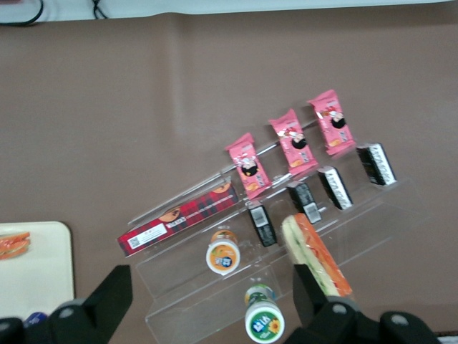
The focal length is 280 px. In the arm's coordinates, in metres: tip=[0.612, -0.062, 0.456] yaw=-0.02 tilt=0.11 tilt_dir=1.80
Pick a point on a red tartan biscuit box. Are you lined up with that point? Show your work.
Red tartan biscuit box: at (220, 198)
Spot straight below the gripper: (233, 198)
Error right in the image ≈ -0.024 m
Error up in the image ≈ 0.000 m
Image right, in the arm's axes = (cos(yaw), sin(yaw)) = (cos(-0.02), sin(-0.02)) = (1.000, -0.020)
Image up, in the arm's axes = (-sin(yaw), cos(yaw)) = (0.020, 1.000)
Move = error right · image right + error up · image up = -0.024 · (1.000, -0.020) + 0.000 · (0.020, 1.000) = (-0.024, 0.000) m
New position = tip + move = (0.612, -0.062) + (-0.024, 0.000) = (0.588, -0.062) m
Distance to move = √((-0.024)² + 0.000²) = 0.024 m
Lined up (within 0.02 m)? 0.024 ≥ 0.02, so no
